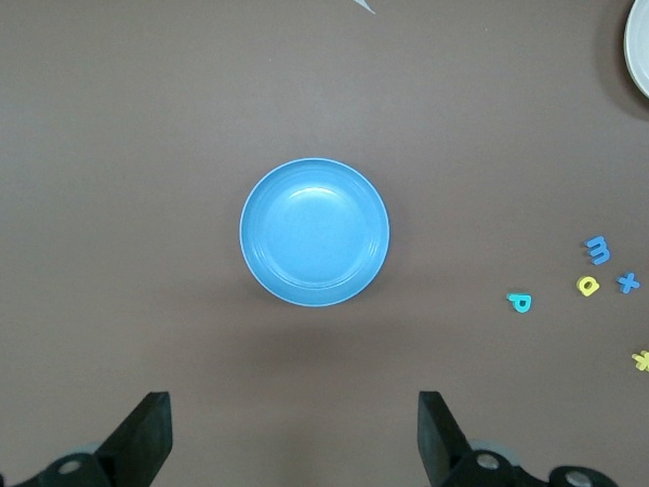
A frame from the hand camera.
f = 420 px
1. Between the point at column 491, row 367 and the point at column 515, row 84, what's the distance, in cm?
Approximately 39.1 cm.
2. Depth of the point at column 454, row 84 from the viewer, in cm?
Close to 55.1 cm.
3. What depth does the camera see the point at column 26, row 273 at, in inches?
About 23.0 in from the camera.
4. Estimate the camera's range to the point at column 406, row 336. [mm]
Estimated at 596 mm.
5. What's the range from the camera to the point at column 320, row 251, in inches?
The depth is 22.5 in.
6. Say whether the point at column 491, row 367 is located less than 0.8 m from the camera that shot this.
yep
